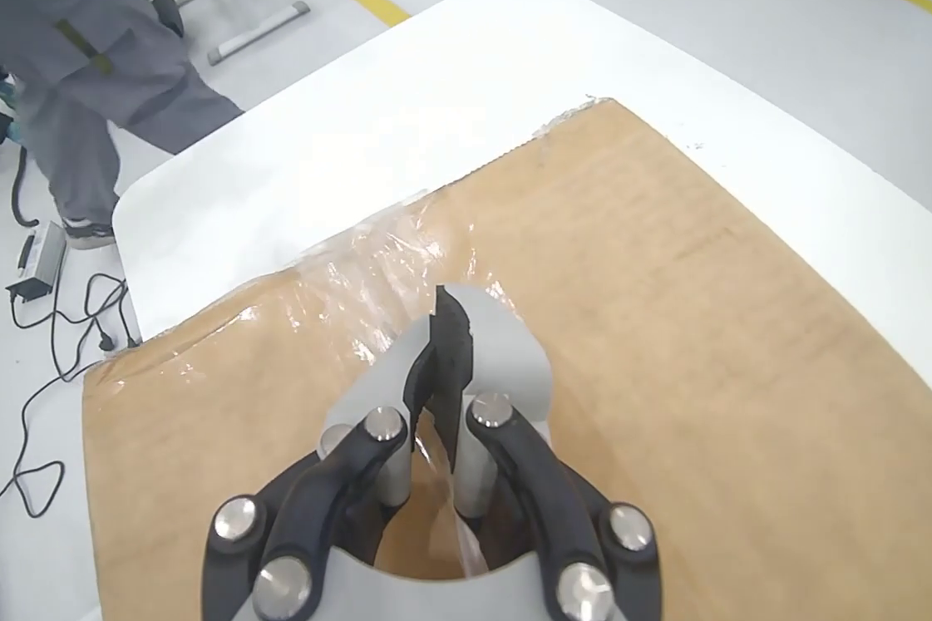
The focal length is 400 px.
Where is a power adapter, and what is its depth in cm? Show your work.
Location: (43, 249)
Opposite edges: (24, 301), (55, 224)
Apparent span = √((55 − 24)² + (301 − 224)²) = 83 px
Real span ≈ 27.7 cm
Depth = focal length × real span / apparent span = 400 × 27.7 / 83 = 133.5 cm
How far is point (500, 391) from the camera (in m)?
0.098
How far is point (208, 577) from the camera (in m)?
0.063
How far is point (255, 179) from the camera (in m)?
0.413
